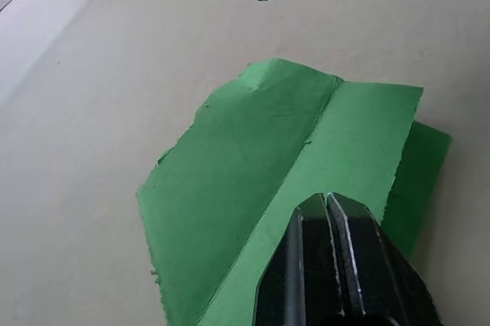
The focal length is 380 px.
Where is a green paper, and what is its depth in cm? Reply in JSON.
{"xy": [291, 131], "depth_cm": 12.8}
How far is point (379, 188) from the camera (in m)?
0.109
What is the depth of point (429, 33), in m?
0.173
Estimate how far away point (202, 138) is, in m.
0.125
